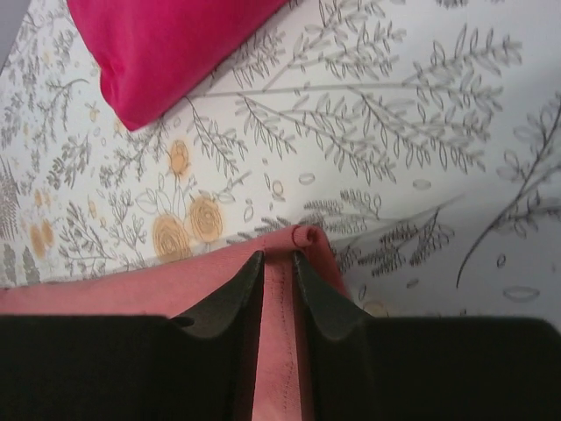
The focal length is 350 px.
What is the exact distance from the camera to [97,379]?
0.030 metres

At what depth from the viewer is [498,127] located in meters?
0.101

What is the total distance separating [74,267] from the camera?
0.327 meters

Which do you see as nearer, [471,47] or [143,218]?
[471,47]

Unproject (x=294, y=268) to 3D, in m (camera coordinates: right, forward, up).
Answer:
(0.005, 0.127, -0.020)

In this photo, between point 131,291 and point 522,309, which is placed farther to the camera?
point 131,291

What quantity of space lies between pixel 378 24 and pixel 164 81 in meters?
0.098

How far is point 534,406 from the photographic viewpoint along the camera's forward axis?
1.12 inches

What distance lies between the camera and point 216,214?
186 millimetres

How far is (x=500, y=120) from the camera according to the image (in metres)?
0.101

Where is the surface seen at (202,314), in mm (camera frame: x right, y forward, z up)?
(-18, 81, -23)

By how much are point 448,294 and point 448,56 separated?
0.078m

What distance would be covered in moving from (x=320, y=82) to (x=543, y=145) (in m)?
0.077

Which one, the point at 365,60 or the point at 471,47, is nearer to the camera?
the point at 471,47

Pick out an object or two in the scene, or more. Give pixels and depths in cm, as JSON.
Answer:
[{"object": "stitched hem", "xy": [298, 241], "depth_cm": 14.4}]

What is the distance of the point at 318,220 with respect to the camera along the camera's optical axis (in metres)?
0.146

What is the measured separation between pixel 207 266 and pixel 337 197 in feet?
0.302

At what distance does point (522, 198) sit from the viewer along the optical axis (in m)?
0.101
